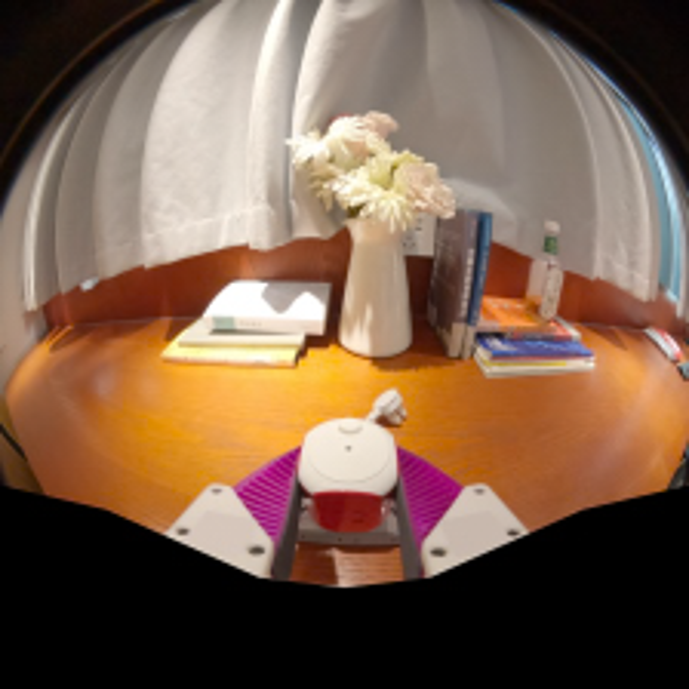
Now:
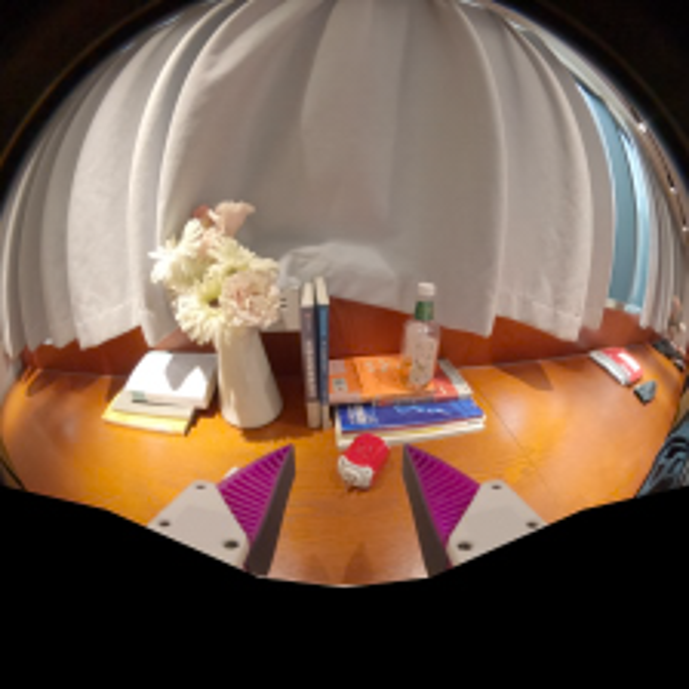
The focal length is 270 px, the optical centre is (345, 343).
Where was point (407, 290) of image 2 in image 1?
[524, 233]
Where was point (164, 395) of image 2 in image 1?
[265, 318]
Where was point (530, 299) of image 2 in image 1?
[611, 260]
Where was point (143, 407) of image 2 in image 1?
[228, 337]
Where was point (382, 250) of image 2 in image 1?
[501, 194]
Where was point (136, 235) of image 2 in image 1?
[266, 124]
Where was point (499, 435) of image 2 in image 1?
[605, 376]
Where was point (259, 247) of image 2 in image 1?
hidden
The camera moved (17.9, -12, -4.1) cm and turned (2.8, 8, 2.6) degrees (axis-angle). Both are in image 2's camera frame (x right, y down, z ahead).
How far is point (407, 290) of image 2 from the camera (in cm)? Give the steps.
Same point in image 1: (524, 233)
Lens distortion: too large to triangulate
Depth ≈ 55.1 cm
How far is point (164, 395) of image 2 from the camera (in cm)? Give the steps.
Same point in image 1: (265, 318)
Lens distortion: too large to triangulate
Depth ≈ 45.8 cm
